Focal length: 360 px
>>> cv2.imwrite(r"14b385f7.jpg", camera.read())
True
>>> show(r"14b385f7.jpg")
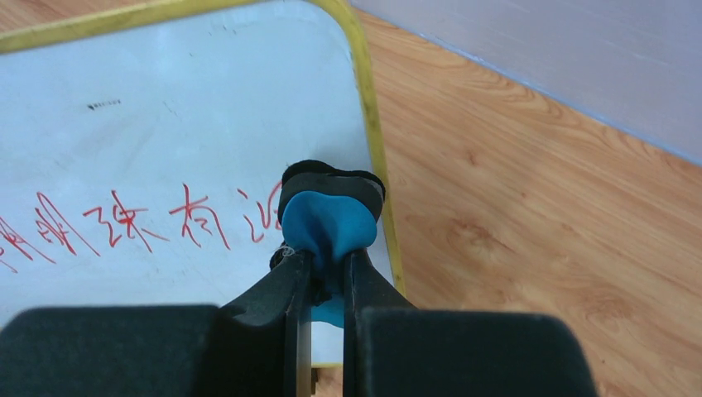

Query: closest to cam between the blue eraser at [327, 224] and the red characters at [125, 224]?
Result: The blue eraser, it seems.
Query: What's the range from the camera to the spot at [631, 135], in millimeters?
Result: The spot at [631, 135] sits about 310 millimetres away.
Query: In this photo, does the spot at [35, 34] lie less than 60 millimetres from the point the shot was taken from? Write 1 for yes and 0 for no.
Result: 0
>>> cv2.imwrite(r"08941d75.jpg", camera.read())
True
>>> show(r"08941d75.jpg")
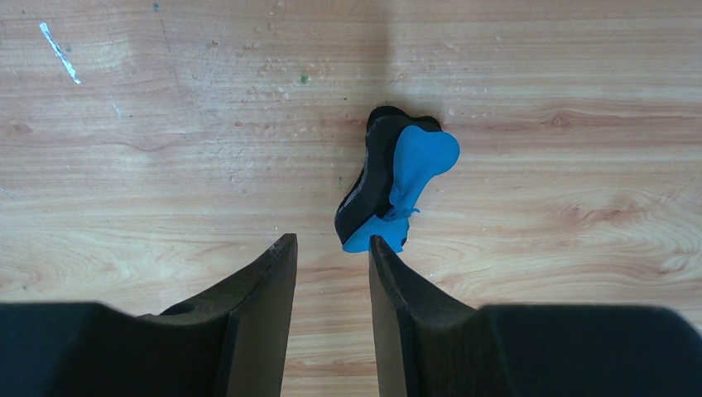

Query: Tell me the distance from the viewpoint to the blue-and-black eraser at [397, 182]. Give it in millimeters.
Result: Somewhere near 158 millimetres.
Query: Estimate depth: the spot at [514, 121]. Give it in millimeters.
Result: It's 171 millimetres away.
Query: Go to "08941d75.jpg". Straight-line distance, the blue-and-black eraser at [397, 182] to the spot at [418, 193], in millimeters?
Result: I'd say 13 millimetres.
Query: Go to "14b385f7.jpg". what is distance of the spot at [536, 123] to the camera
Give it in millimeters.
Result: I'd estimate 329 millimetres.
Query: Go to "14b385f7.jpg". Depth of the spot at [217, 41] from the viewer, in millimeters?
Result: I'd say 133 millimetres.
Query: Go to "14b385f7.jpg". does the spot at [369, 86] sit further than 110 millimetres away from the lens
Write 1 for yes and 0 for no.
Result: 1
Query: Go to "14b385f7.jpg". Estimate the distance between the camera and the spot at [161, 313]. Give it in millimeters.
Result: About 35 millimetres from the camera.
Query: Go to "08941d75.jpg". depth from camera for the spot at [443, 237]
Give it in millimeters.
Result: The spot at [443, 237] sits about 206 millimetres away.
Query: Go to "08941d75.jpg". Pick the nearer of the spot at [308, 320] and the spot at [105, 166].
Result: The closer one is the spot at [105, 166].
